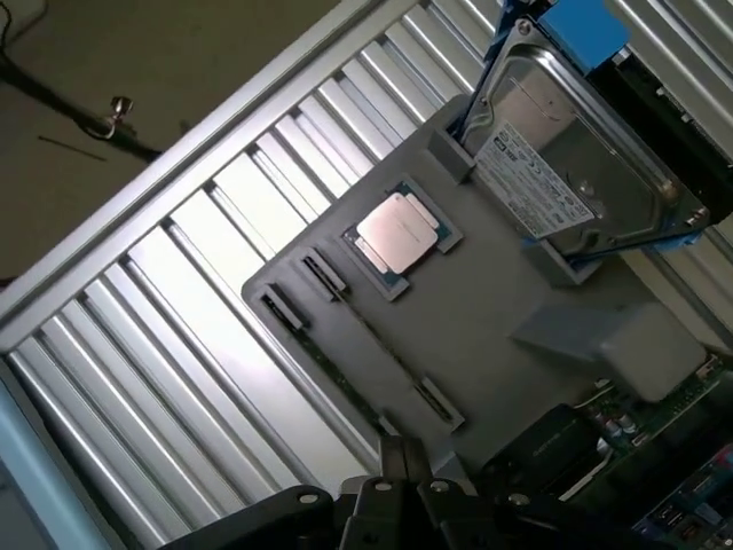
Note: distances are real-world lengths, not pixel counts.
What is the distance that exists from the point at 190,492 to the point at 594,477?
0.832 ft

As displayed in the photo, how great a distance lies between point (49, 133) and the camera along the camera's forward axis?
1185mm

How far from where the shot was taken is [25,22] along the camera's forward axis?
3.925ft

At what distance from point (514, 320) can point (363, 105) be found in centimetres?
18.2

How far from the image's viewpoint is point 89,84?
1181 millimetres

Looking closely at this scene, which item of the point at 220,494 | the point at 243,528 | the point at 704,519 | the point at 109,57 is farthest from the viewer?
the point at 109,57

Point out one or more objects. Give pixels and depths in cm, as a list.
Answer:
- slatted metal table [173,288]: 31.5 cm
- hard drive [573,172]: 19.4 cm
- square silver chip [397,233]: 29.1 cm
- ram [378,342]: 29.5 cm
- grey tray [493,332]: 29.9 cm

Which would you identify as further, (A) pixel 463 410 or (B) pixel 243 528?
(A) pixel 463 410

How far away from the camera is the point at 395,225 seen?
0.954ft

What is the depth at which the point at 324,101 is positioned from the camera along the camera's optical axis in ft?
1.05

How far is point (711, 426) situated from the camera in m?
0.29

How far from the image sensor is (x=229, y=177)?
0.32m

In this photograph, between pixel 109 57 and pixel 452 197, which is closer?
pixel 452 197

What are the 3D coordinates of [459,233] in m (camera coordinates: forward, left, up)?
(0.294, -0.061, 0.031)

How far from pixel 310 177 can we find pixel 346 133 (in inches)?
1.55

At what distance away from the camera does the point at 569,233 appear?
0.777 feet

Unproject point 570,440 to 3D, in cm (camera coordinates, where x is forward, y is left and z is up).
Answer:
(23.5, -10.8, -8.4)
